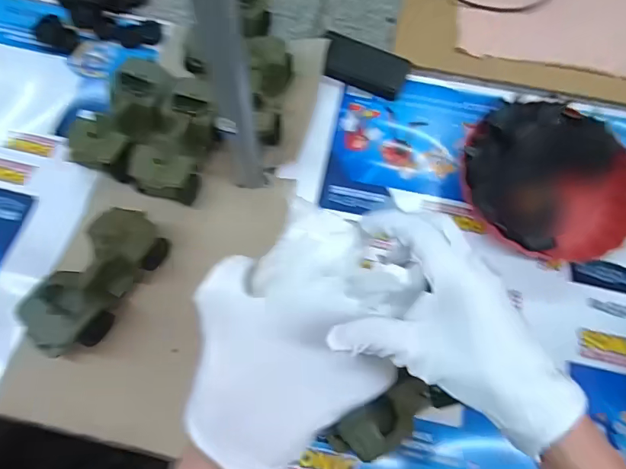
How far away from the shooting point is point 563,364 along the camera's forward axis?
54.1cm

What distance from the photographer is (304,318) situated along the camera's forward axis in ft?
0.967

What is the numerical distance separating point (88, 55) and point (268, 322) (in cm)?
64.0

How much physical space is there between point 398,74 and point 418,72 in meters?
0.031

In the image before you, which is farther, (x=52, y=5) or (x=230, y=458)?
(x=52, y=5)

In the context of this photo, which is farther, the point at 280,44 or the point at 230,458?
the point at 280,44

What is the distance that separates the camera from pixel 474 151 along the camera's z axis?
59.8cm

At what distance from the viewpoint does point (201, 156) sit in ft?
2.022

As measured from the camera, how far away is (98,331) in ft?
1.711

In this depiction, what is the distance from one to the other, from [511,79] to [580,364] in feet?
1.388

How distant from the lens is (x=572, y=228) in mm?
572

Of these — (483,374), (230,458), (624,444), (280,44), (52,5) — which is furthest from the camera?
(52,5)

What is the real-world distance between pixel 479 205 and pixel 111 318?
0.496 meters

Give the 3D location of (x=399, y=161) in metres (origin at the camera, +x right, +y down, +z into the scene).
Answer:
(0.129, -0.109, 0.646)

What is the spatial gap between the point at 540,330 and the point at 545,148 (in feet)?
0.792

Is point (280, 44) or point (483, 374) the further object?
point (280, 44)

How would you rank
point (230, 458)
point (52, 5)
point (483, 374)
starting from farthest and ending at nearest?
point (52, 5), point (230, 458), point (483, 374)

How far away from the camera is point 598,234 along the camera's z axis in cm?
56.2

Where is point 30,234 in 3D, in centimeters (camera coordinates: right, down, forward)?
(-39.2, -0.1, 60.5)

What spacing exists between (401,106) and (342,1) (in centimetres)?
24.1

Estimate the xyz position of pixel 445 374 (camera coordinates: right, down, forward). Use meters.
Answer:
(0.076, 0.080, 0.249)

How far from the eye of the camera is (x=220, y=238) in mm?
629

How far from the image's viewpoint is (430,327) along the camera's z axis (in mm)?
253
